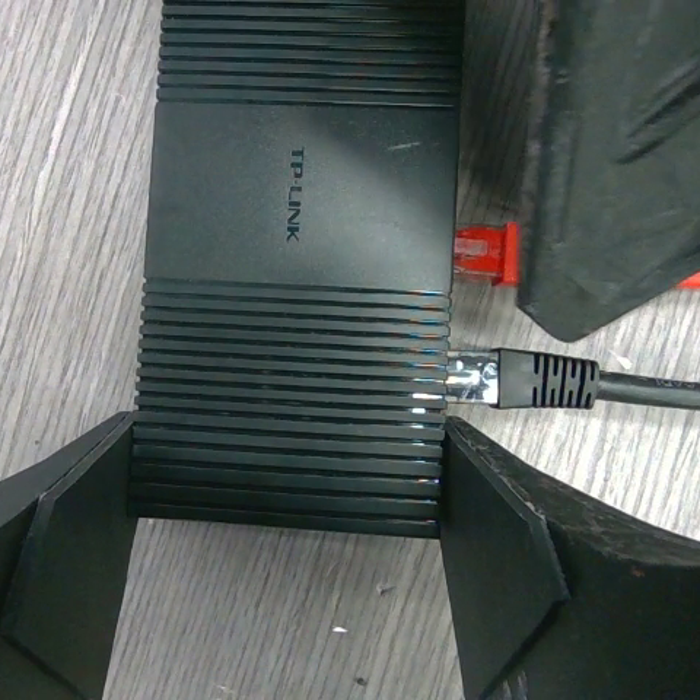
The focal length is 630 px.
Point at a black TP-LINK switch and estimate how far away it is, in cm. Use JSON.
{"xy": [301, 251], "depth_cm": 13.1}
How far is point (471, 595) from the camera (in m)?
0.114
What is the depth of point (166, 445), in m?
0.130
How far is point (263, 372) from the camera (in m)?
0.130
